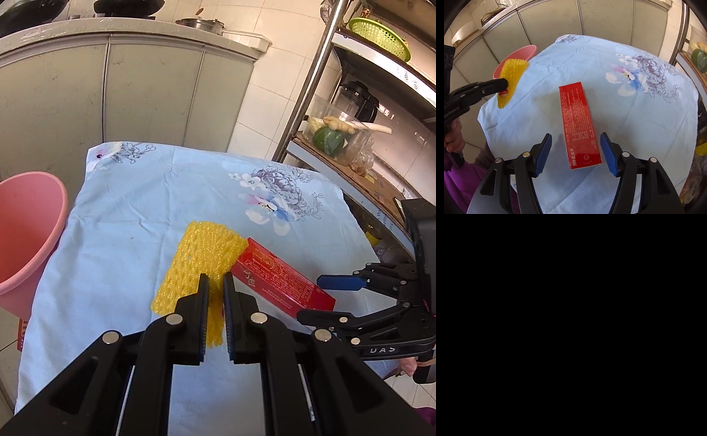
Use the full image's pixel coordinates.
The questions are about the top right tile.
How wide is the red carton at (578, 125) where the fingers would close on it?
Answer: 3.8 centimetres.
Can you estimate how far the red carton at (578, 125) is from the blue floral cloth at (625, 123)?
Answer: 7.7 centimetres.
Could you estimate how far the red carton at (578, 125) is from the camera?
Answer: 13.2 centimetres.
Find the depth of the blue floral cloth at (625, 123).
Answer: 14.9 centimetres.
